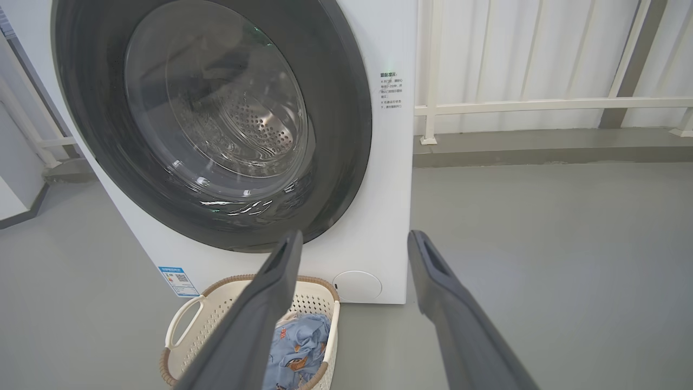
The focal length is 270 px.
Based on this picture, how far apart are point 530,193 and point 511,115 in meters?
0.50

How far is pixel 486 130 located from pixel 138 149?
4.524ft

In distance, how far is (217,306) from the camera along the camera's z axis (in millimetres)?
549

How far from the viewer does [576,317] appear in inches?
21.10

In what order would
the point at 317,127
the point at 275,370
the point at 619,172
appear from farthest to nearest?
the point at 619,172, the point at 275,370, the point at 317,127

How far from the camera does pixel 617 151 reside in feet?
3.46

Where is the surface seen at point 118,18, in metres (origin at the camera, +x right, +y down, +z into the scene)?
(-0.299, -0.233, 0.338)

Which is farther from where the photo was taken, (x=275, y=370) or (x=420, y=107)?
(x=420, y=107)

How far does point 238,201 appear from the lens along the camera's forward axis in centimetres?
48.3

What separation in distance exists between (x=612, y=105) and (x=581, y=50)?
11.69 inches

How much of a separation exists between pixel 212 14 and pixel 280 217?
302 millimetres

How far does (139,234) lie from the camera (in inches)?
22.21

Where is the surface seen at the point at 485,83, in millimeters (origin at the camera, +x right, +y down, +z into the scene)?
(598, -468, 1125)

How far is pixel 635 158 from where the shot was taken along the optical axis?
104.9 cm

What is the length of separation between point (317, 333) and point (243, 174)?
31.2cm

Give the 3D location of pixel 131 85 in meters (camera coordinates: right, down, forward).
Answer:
(-0.329, -0.167, 0.404)

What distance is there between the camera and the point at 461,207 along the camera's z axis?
915mm

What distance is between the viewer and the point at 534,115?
4.086 ft

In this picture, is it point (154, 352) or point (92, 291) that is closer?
point (154, 352)

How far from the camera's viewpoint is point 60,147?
1.48 m

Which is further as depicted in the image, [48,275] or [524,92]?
[524,92]

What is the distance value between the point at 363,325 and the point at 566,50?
1.27 m

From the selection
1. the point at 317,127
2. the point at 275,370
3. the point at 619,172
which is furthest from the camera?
the point at 619,172
